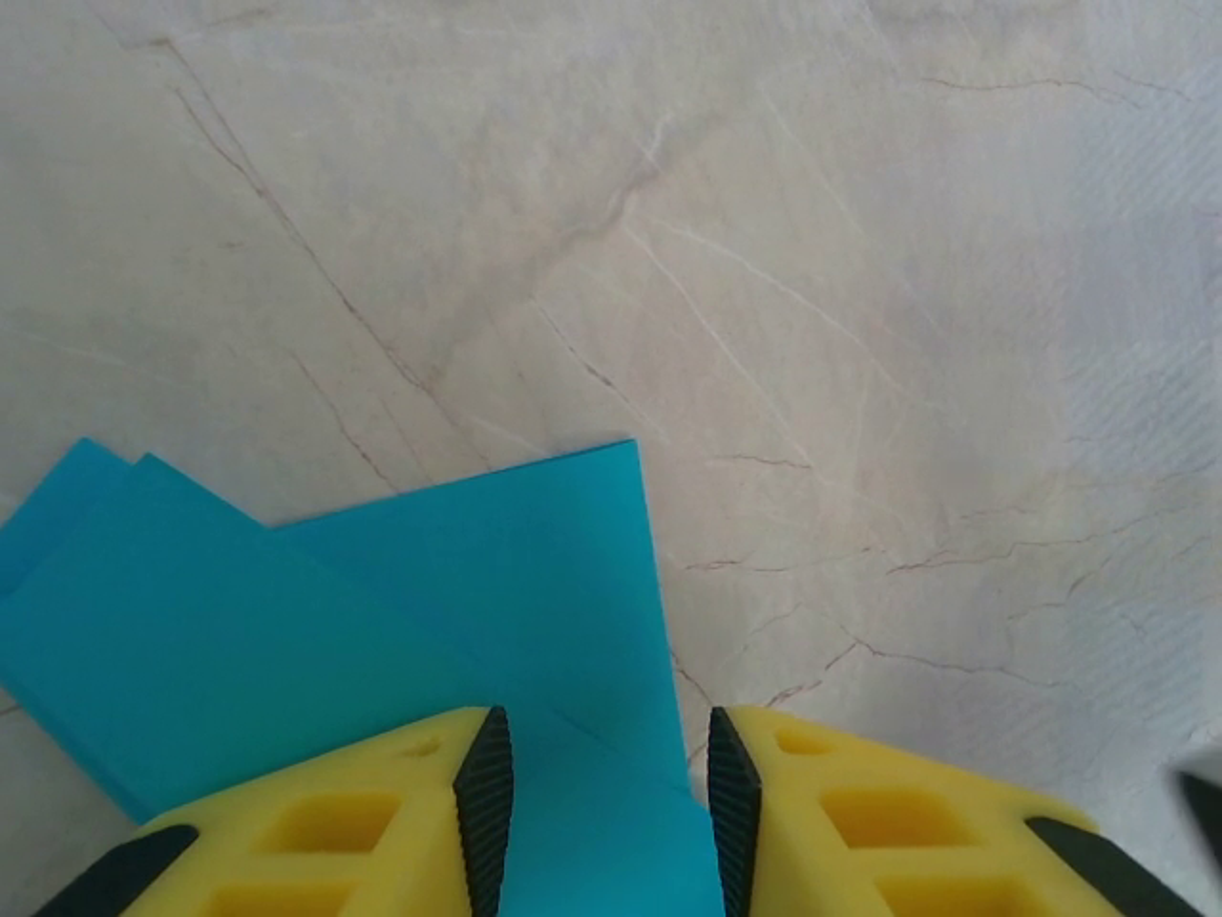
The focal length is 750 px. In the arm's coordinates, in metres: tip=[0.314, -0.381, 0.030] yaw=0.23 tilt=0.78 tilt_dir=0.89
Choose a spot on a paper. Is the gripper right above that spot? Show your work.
Paper: pixel (382, 612)
Going straight down, the gripper lands at: (558, 721)
Error right in the image ≈ -0.025 m
Error up in the image ≈ 0.018 m
Image right, in the arm's axes = (cos(yaw), sin(yaw)) = (cos(0.23), sin(0.23)) = (0.974, 0.228)
Image up, in the arm's axes = (-sin(yaw), cos(yaw)) = (-0.228, 0.974)
Move = error right × image right + error up × image up = -0.025 × (0.974, 0.228) + 0.018 × (-0.228, 0.974) = (-0.028, 0.012) m
New position = tip + move = (0.314, -0.381) + (-0.028, 0.012) = (0.286, -0.369) m
Length of the move = √((-0.028)² + 0.012²) = 0.030 m
Lined up (within 0.02 m)? 0.030 ≥ 0.02, so no
